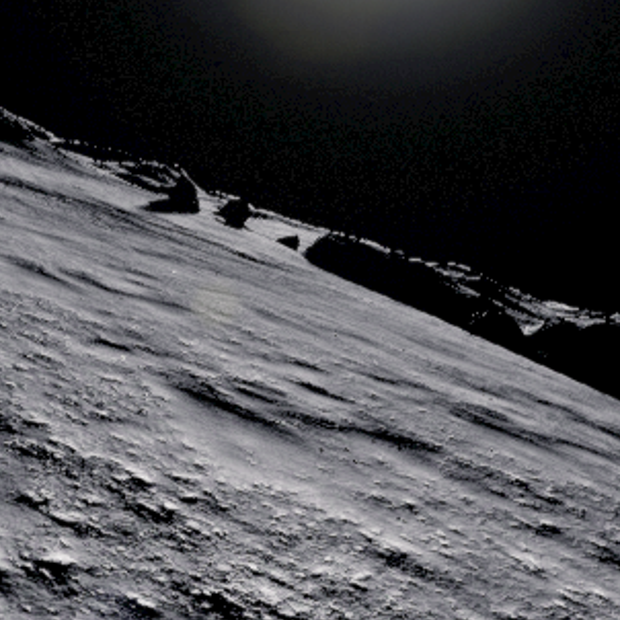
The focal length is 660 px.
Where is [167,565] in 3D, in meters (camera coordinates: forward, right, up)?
(2.62, -0.60, -1.09)

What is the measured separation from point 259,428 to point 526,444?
408cm

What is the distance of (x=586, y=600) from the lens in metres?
4.08

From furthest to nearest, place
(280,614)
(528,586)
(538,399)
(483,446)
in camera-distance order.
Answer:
(538,399), (483,446), (528,586), (280,614)

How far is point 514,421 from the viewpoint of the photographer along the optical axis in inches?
361

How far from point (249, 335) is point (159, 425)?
4523mm

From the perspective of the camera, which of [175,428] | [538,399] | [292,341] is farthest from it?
[538,399]

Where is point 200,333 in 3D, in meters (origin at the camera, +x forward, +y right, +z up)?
(7.88, -1.34, -0.30)

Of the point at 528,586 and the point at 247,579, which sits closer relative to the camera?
the point at 247,579

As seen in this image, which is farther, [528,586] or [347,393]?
[347,393]

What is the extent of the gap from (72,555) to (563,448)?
287 inches

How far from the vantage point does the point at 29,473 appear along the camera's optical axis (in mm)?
2942

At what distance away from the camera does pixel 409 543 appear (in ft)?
12.9

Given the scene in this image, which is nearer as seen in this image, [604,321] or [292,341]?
[292,341]

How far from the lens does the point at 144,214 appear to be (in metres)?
22.8

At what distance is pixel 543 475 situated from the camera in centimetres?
682

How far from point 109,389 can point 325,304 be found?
1070 centimetres

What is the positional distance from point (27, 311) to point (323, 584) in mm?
4317

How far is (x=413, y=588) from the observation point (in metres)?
3.35

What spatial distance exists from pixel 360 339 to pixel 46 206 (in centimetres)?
933

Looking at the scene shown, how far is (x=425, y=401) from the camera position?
846 centimetres

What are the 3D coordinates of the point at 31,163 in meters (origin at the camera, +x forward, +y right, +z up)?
(28.49, -12.18, 6.35)

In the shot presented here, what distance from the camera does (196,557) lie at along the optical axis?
2788 millimetres
